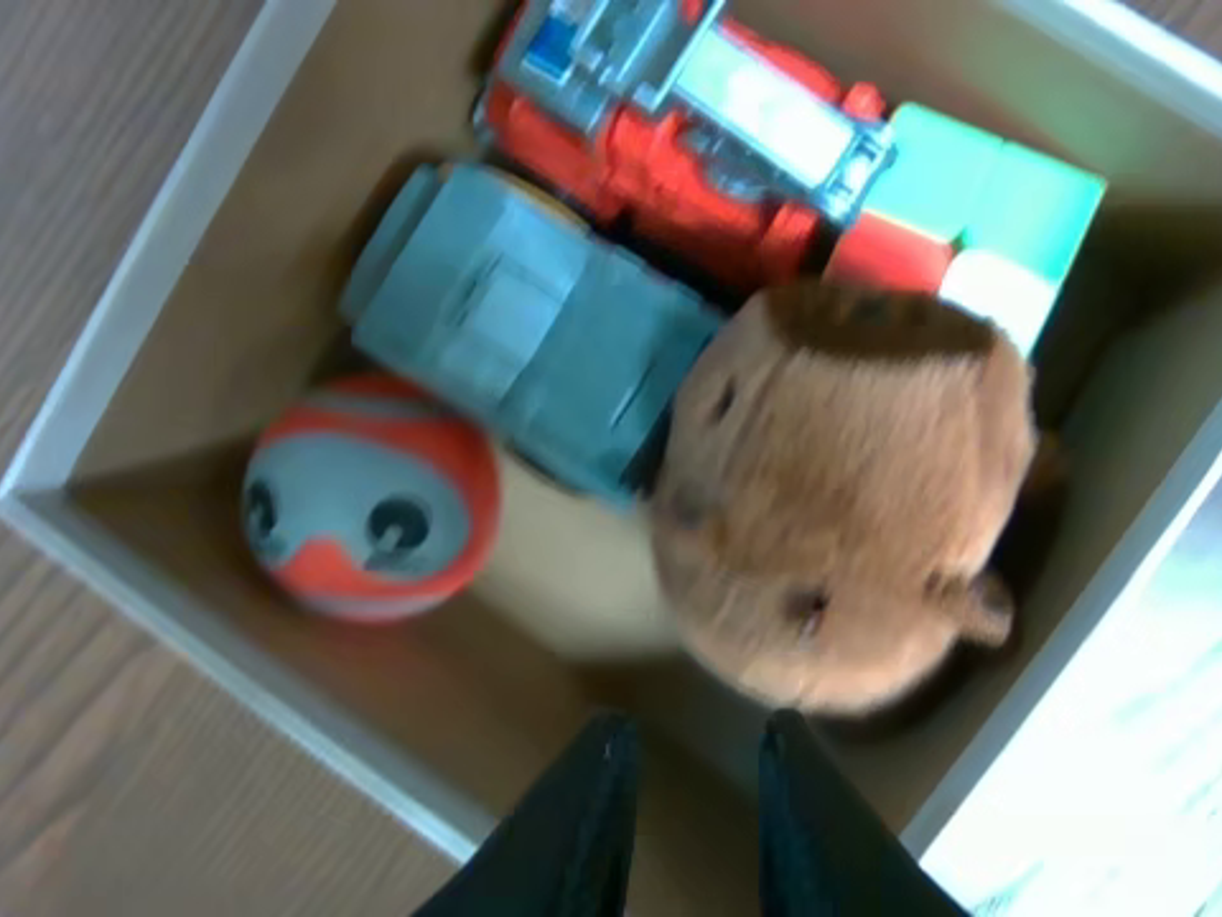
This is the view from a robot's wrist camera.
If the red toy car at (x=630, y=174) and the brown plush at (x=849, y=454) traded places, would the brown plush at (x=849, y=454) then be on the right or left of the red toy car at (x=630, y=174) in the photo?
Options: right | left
left
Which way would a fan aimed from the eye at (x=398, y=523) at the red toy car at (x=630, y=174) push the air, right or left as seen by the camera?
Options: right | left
right
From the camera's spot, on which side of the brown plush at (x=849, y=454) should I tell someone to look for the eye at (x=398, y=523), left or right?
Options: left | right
left
